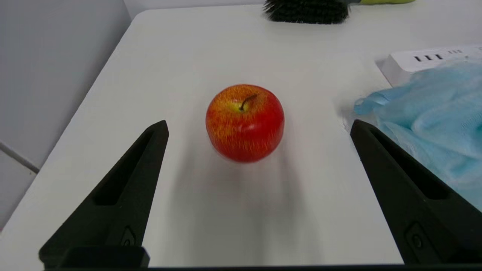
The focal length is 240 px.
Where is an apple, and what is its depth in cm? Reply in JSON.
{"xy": [245, 115], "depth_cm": 22.7}
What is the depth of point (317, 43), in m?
0.412
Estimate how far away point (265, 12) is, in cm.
46.8
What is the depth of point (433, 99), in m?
0.192
